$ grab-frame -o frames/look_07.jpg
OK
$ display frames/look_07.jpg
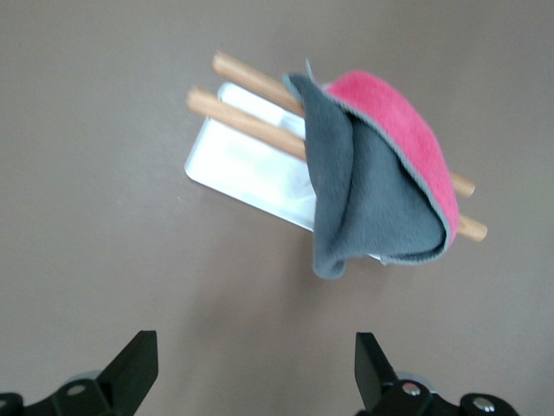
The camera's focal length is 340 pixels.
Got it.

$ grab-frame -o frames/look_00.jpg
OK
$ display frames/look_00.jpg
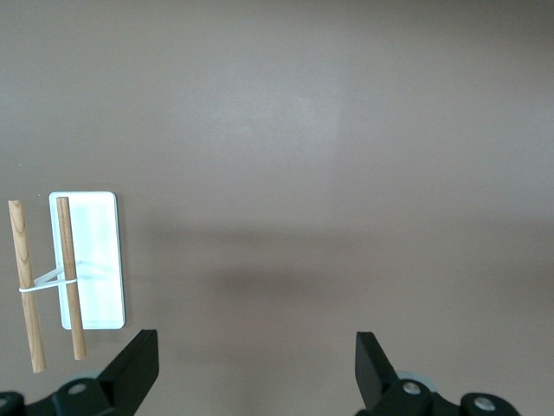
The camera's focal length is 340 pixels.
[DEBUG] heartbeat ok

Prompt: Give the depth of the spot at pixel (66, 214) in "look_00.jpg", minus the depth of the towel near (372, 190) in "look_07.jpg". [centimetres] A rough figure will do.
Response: 25 cm

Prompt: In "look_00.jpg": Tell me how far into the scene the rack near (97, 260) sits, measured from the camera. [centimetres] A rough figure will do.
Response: 56 cm

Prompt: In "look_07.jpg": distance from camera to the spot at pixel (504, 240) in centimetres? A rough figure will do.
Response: 40 cm

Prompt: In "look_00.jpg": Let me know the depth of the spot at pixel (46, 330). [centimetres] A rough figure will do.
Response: 58 cm

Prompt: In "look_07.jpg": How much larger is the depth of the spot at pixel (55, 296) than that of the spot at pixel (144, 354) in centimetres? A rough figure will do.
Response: 16 cm

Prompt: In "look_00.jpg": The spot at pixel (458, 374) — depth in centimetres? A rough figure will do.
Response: 62 cm

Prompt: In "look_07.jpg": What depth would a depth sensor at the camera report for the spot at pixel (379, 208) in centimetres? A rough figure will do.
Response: 20 cm

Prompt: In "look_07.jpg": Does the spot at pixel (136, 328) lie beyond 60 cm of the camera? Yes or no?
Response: no

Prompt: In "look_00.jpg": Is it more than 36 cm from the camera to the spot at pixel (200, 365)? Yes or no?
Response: yes

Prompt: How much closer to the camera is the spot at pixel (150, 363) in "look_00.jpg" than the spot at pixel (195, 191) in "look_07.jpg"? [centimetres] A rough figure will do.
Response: 19 cm

